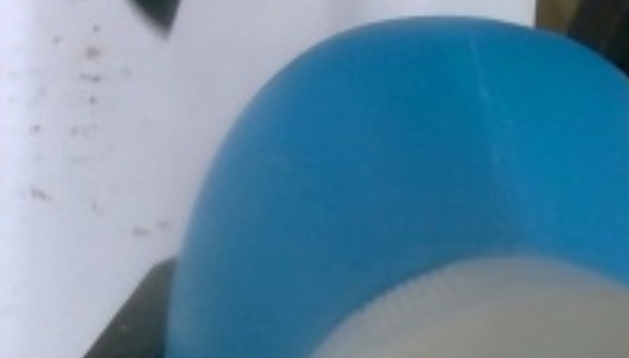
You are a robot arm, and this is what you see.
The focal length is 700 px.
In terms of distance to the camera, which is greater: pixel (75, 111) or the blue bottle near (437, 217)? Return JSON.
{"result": "pixel (75, 111)"}
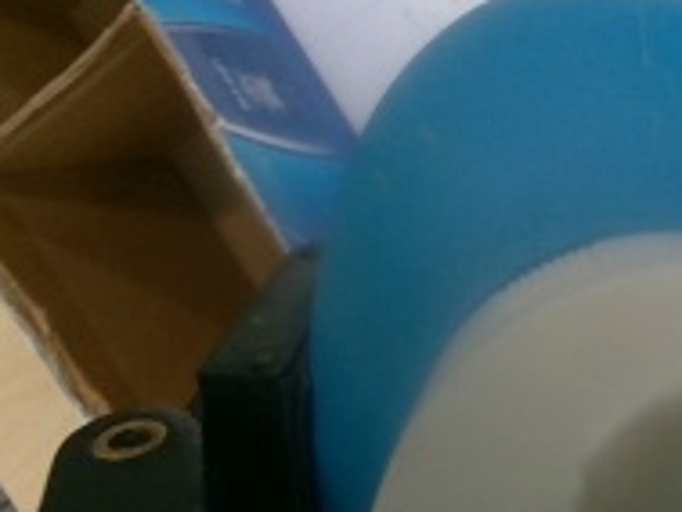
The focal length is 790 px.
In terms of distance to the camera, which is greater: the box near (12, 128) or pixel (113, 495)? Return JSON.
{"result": "box near (12, 128)"}
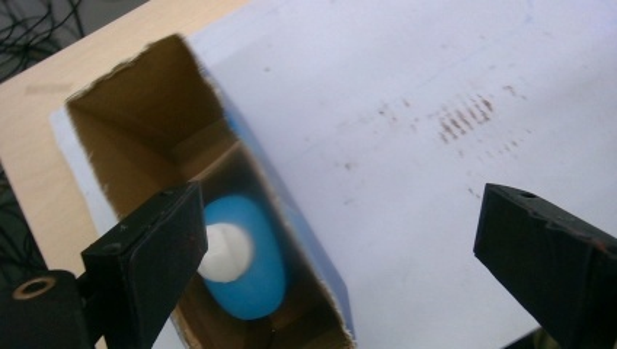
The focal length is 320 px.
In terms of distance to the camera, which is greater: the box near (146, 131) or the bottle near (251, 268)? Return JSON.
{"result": "box"}
